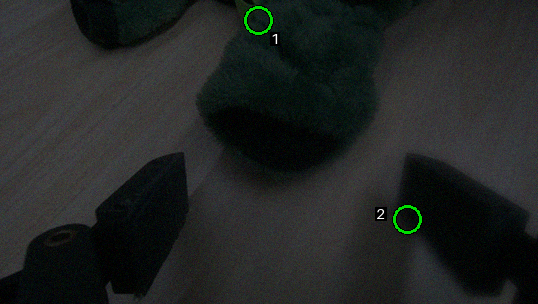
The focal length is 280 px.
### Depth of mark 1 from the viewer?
3.8 inches.

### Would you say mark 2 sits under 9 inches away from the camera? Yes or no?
Yes.

